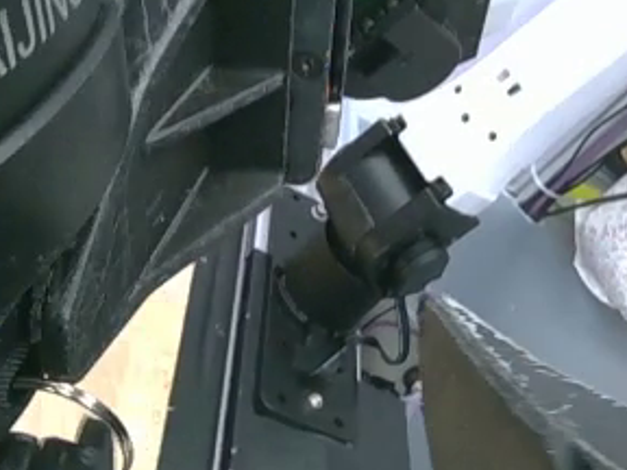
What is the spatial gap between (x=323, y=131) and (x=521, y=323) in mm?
576

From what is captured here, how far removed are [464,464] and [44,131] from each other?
7.3 cm

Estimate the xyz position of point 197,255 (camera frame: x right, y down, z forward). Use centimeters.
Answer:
(-2.1, 0.4, 15.3)

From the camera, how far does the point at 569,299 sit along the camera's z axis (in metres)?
0.787

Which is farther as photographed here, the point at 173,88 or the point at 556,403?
the point at 173,88

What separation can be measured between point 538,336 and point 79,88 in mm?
675

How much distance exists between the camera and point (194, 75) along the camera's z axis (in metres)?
0.152

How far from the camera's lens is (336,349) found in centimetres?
56.0

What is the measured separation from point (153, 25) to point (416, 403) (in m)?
0.492

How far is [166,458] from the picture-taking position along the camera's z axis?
45.7cm

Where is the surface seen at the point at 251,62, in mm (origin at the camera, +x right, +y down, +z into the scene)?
(-12, -34, 162)

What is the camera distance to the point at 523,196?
84.6 cm

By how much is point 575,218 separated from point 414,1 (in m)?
0.617

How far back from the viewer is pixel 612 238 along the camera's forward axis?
2.574 feet

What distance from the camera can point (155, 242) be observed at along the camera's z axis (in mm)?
141

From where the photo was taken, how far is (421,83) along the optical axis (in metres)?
0.298

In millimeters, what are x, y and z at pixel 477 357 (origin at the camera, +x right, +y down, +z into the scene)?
(21, 16, 114)

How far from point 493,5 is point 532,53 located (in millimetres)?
152

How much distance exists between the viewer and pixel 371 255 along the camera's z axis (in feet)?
1.596
